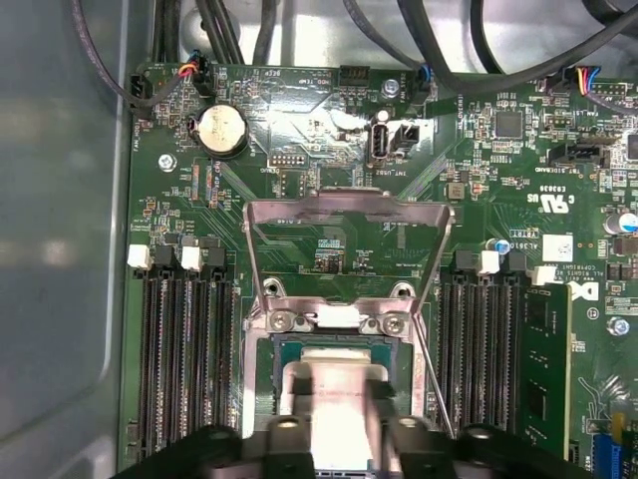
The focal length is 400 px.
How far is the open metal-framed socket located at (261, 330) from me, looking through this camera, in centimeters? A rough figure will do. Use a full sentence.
Looking through the camera, the open metal-framed socket located at (261, 330) is about 17 centimeters away.
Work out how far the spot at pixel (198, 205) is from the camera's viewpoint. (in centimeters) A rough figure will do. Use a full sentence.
From the lens, the spot at pixel (198, 205) is about 17 centimeters away.
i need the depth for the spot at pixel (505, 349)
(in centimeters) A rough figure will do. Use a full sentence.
Relative to the camera, the spot at pixel (505, 349) sits at a depth of 17 centimeters.
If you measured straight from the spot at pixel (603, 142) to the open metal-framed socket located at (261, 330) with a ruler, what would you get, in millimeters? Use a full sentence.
The estimated distance from the open metal-framed socket located at (261, 330) to the spot at pixel (603, 142) is 168 millimeters.
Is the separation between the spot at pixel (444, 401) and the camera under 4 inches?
no
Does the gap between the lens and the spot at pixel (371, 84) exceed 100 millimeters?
yes
